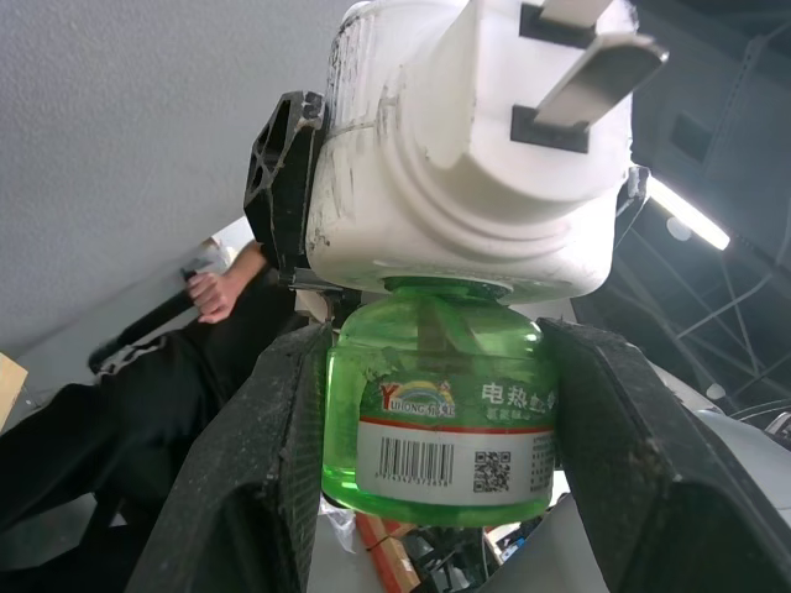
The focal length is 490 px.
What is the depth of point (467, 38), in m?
0.066
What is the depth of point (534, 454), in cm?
8.0
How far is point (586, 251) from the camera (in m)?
0.085
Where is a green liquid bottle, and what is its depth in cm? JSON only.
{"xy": [443, 404], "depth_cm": 7.8}
